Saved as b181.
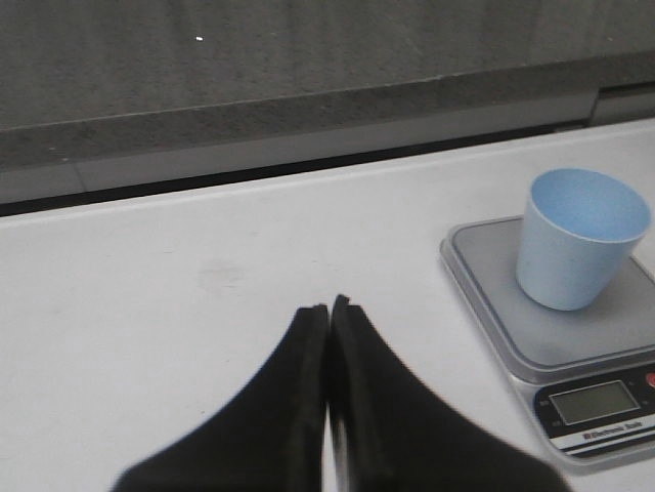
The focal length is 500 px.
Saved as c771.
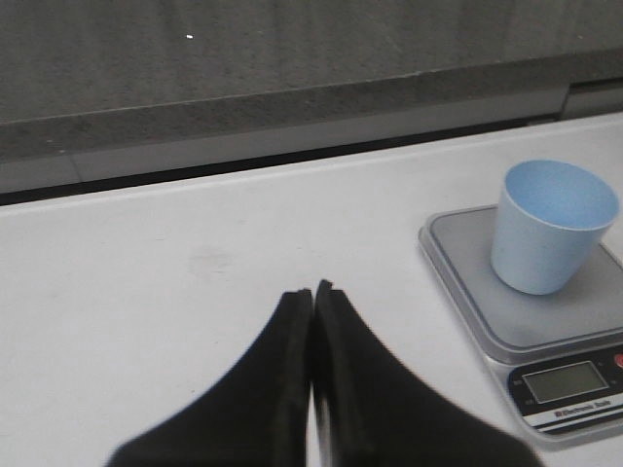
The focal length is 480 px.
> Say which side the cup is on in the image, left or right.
Right.
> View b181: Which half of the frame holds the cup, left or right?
Right.
